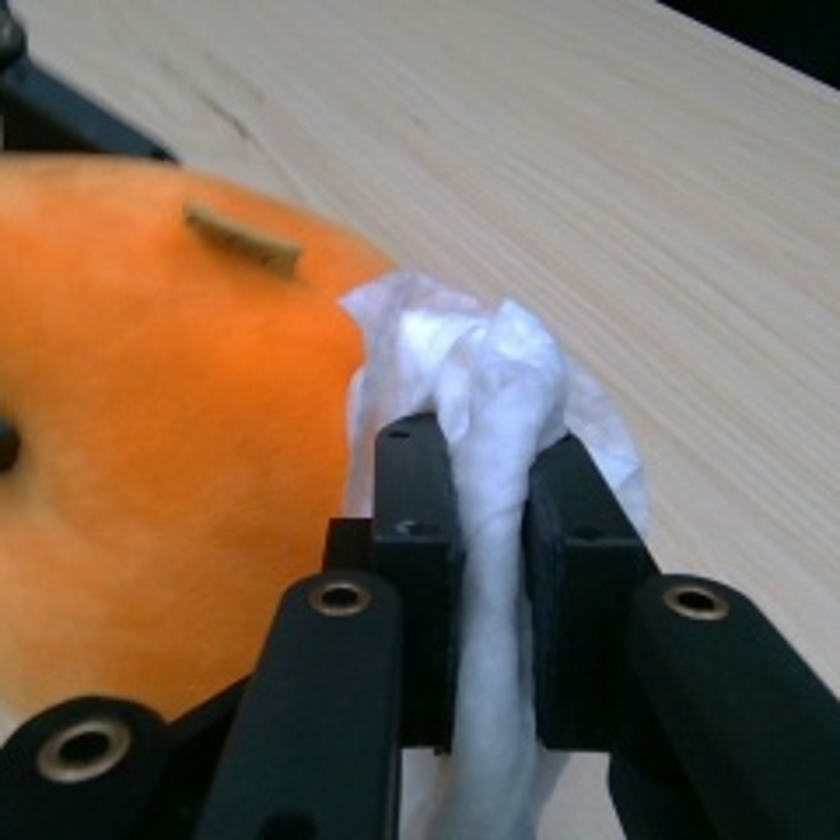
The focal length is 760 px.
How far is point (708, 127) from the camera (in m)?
0.403
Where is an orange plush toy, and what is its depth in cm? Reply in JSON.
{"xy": [103, 288], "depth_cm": 11.8}
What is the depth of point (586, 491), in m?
0.083
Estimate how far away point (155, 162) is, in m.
0.134
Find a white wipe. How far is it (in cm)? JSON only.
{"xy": [463, 358], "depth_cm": 10.4}
